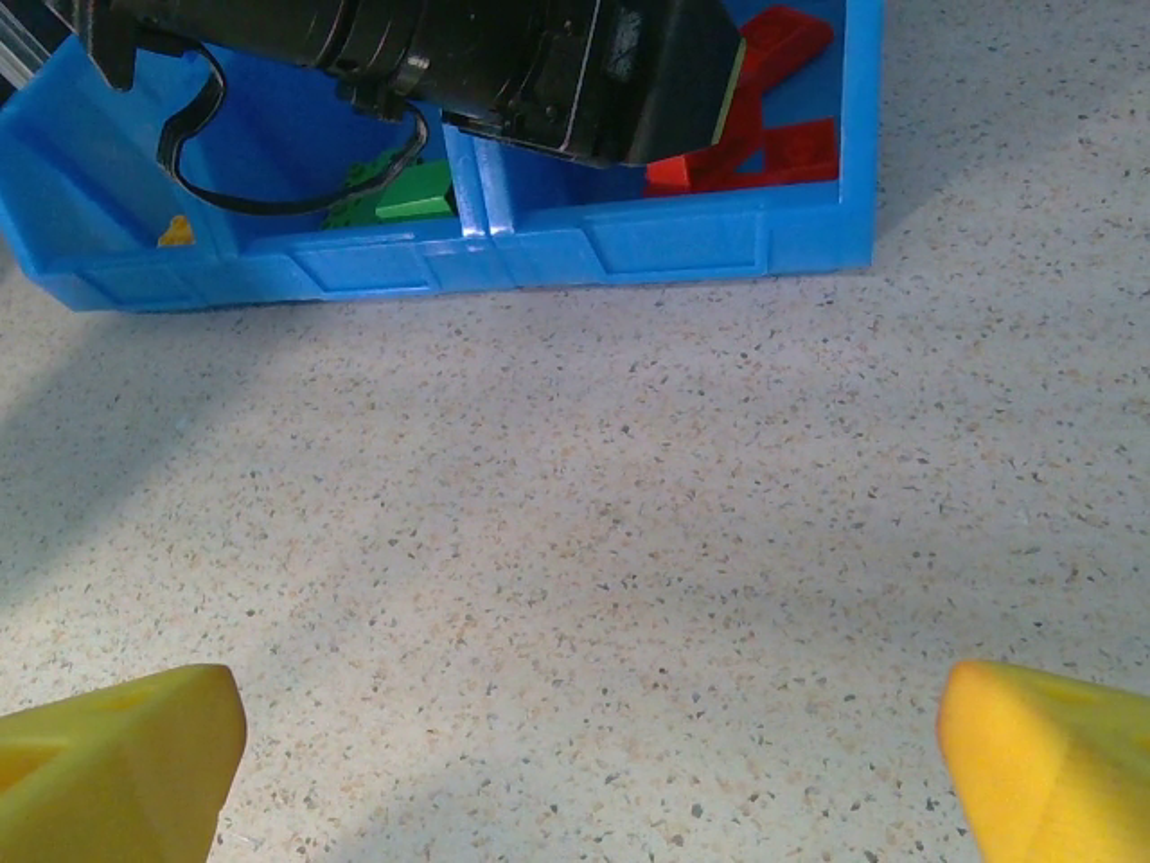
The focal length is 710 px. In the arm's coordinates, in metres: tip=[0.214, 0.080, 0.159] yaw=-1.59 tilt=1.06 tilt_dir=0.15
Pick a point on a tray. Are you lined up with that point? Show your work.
Tray: at (681, 243)
Going straight down, the gripper lands at: (727, 811)
Offset right in the image: about 0.010 m (measured in the arm's xy plane; from this camera angle, the point appears left of the landing spot)
Offset up in the image: about 0.195 m
Image right, in the arm's axes = (cos(yaw), sin(yaw)) = (cos(-1.59), sin(-1.59)) = (-0.019, -1.000)
Image up, in the arm's axes = (-sin(yaw), cos(yaw)) = (1.000, -0.019)
Move = offset right * image right + offset up * image up = 0.010 * (-0.019, -1.000) + 0.195 * (1.000, -0.019) = (0.195, -0.014) m
New position = tip + move = (0.214, 0.080) + (0.195, -0.014) = (0.409, 0.066) m
Distance to move = sqrt(0.195^2 + (-0.014)^2) = 0.196 m
Lined up (within 0.02 m)? 0.196 >= 0.02, so no
